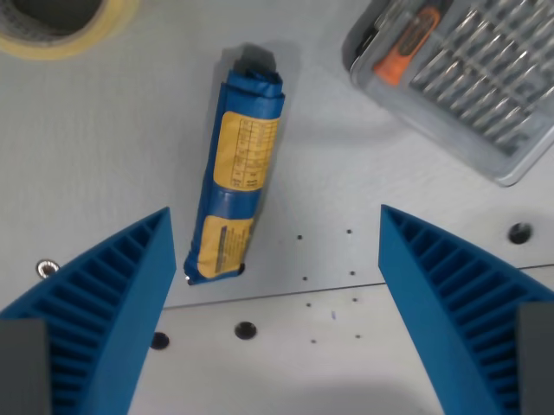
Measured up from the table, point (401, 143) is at 0.0 cm.
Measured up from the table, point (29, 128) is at 0.0 cm.
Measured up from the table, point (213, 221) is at 3.0 cm.
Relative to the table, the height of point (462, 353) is 25.4 cm.
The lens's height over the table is 33.2 cm.
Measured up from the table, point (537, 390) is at 26.8 cm.
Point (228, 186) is 3.1 cm above the table.
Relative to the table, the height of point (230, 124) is 2.8 cm.
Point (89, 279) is 23.7 cm above the table.
